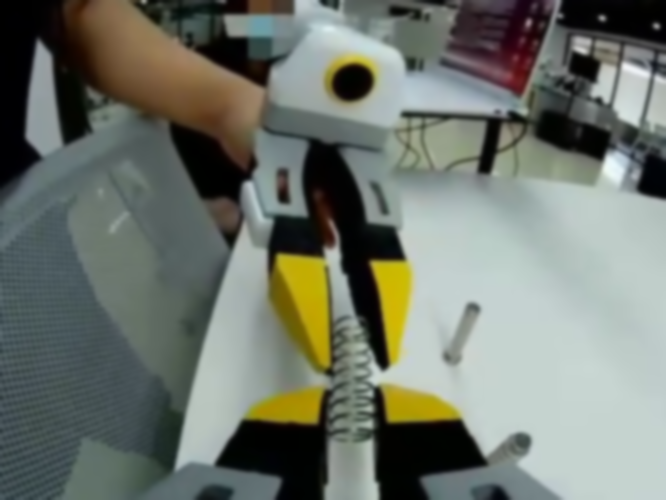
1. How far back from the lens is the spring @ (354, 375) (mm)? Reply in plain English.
The distance from the camera to the spring @ (354, 375) is 123 millimeters.
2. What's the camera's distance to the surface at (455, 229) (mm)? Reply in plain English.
The distance between the lens and the surface at (455, 229) is 424 millimeters.
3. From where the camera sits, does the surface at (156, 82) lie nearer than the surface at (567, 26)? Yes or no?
yes
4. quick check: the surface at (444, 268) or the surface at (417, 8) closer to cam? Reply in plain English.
Between the surface at (444, 268) and the surface at (417, 8), the one more in the foreground is the surface at (444, 268).
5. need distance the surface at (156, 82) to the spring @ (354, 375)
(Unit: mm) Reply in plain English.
The estimated distance from the spring @ (354, 375) to the surface at (156, 82) is 266 millimeters.
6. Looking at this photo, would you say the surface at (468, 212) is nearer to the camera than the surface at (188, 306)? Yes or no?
no
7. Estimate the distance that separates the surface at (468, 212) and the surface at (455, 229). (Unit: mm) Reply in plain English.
The vector from the surface at (468, 212) to the surface at (455, 229) has a length of 61 millimeters.
